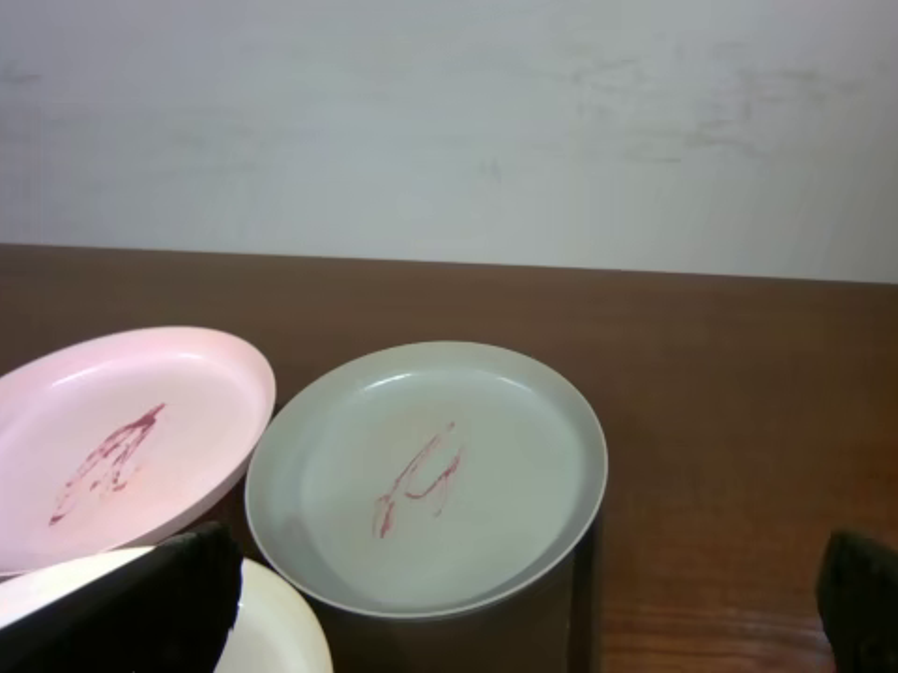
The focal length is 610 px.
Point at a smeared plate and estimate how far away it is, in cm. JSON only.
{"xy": [92, 449], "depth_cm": 35.0}
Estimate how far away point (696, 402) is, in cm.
42.4
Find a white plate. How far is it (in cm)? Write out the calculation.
Pixel: (425, 488)
Edges: (250, 515), (602, 445)
Span in pixels = √((602 − 250)² + (515 − 445)²) = 359 px
Physical span ≈ 18.3 cm
Distance = focal length × physical span ÷ span in pixels = 610 × 18.3 ÷ 359 = 31.1 cm
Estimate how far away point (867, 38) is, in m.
0.51
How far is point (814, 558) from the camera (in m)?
0.31
